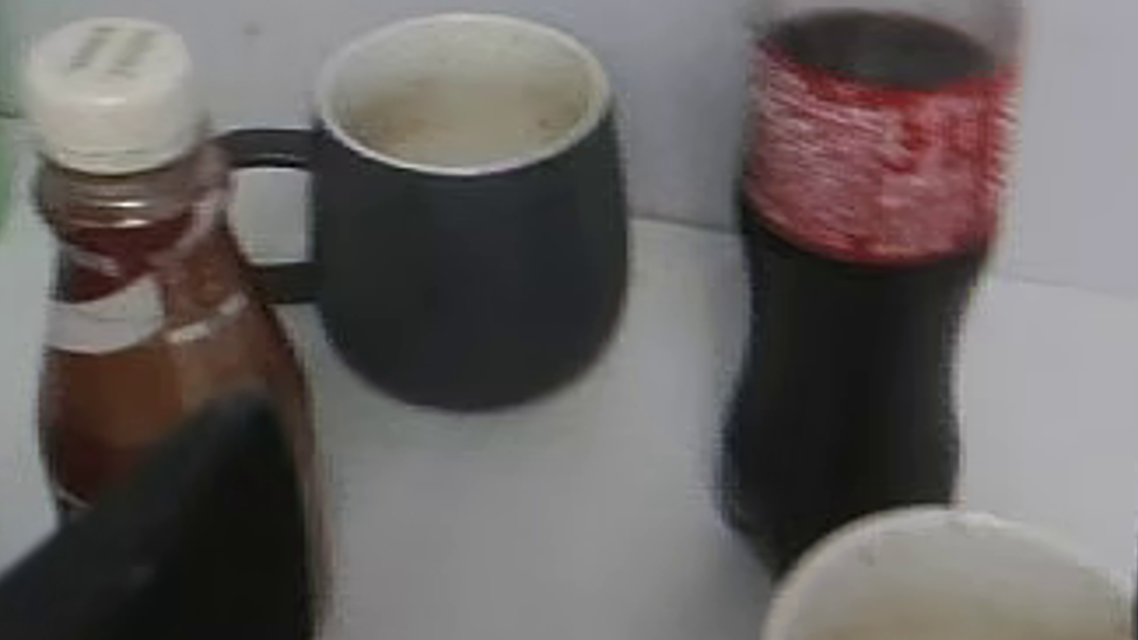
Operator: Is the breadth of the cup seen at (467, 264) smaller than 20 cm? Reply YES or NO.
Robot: YES
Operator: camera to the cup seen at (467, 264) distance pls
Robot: roughly 43.0 cm
